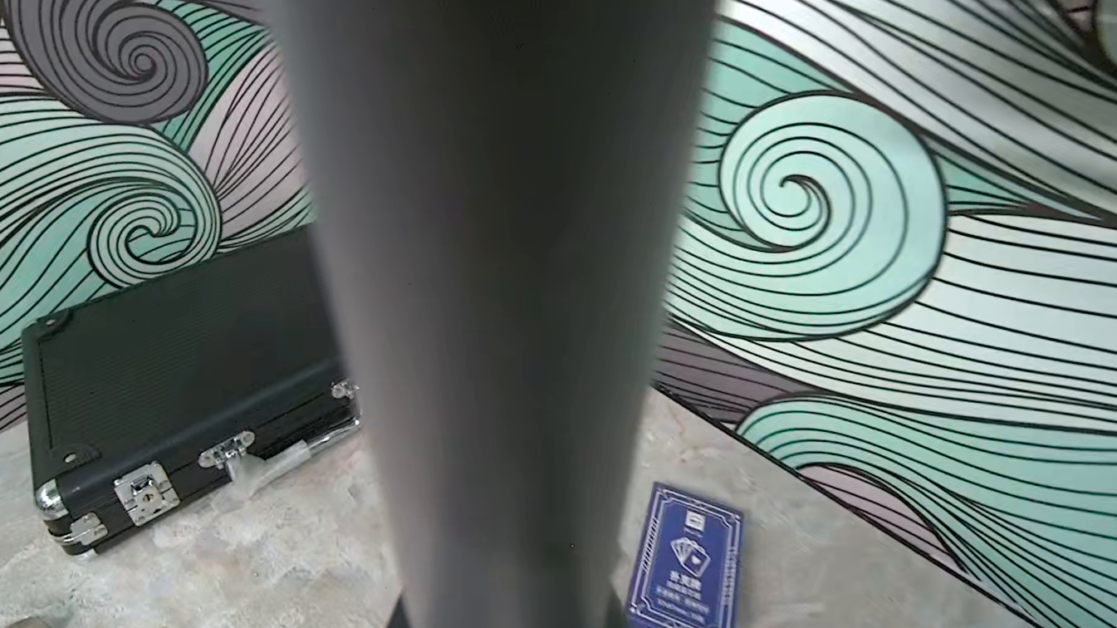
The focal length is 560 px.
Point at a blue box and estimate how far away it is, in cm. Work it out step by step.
Pixel: (685, 565)
Edges: (631, 576), (737, 597)
Span in the image = √((737 - 631)² + (597 - 576)²) = 108 px
True span ≈ 6.4 cm
Depth = focal length · true span / span in the image = 560 · 6.4 / 108 = 33.2 cm
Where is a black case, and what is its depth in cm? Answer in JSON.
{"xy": [198, 357], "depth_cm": 43.7}
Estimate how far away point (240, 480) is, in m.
0.41
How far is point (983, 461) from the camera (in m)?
0.35
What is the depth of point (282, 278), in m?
0.52
